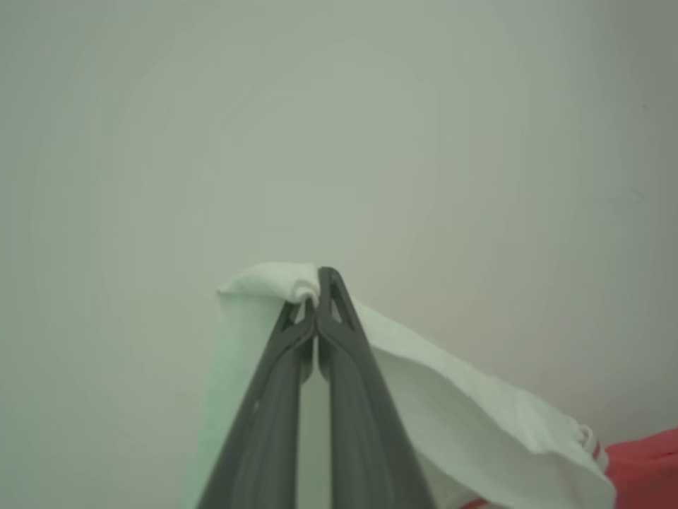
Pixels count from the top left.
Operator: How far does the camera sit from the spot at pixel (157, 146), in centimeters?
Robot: 29
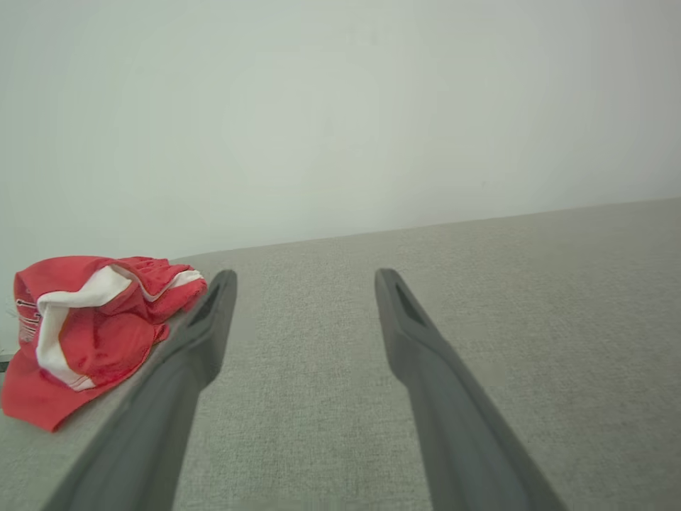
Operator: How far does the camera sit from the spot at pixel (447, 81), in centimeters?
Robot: 56
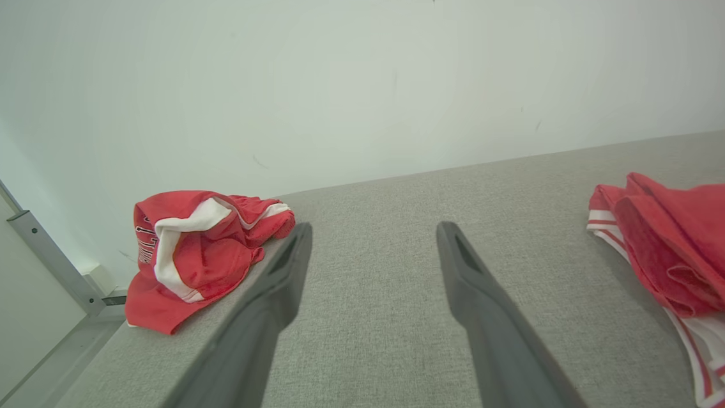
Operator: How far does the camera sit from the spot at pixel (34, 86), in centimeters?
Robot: 67
